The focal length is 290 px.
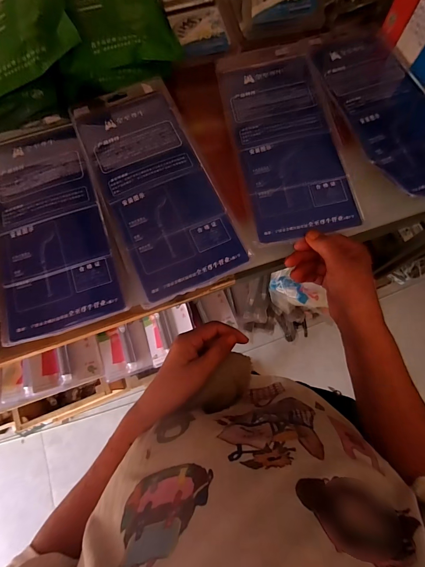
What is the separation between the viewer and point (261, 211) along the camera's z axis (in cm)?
37.4

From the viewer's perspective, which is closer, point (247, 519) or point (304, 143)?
point (247, 519)

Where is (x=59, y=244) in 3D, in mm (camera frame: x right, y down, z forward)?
(-189, -49, 363)

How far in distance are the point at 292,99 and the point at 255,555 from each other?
503mm

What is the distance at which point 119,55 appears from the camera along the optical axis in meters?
0.43

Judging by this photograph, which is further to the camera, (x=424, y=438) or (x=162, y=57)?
(x=162, y=57)

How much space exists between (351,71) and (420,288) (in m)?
1.35

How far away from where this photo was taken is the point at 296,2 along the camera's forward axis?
47.8 cm

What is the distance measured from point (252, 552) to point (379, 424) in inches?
8.58

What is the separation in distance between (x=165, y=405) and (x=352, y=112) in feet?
1.53

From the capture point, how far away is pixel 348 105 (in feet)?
1.41

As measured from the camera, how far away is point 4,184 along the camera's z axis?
0.39 metres

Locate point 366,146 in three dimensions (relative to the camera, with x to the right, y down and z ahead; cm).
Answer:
(21.5, -19.2, 40.9)

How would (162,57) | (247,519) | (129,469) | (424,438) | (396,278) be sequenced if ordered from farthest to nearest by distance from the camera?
(396,278) > (162,57) > (424,438) > (129,469) > (247,519)

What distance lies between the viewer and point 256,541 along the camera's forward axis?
0.17m

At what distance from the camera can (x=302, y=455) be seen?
22.8 centimetres

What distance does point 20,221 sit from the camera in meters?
0.37

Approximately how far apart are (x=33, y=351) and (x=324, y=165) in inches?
17.39

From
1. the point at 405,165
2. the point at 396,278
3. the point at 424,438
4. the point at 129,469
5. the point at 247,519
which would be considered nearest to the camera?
the point at 247,519

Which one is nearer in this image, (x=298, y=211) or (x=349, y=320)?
(x=349, y=320)

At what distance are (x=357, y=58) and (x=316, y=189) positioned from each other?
26.7 cm

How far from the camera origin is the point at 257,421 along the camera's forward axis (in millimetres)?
278

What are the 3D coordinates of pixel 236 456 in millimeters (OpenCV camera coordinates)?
(19, 137, 232)
